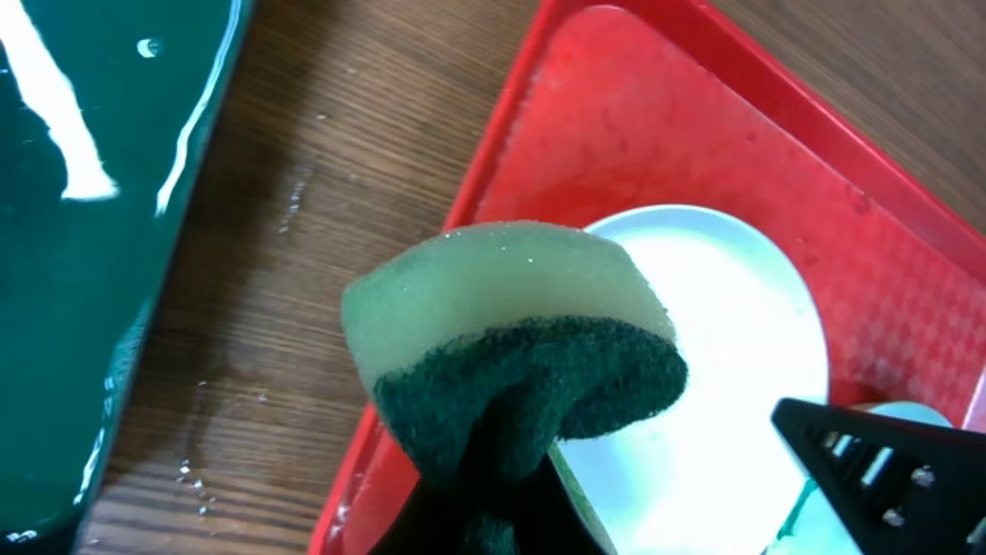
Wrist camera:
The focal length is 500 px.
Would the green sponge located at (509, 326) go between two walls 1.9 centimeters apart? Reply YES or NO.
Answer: NO.
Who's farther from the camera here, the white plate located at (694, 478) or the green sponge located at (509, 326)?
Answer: The white plate.
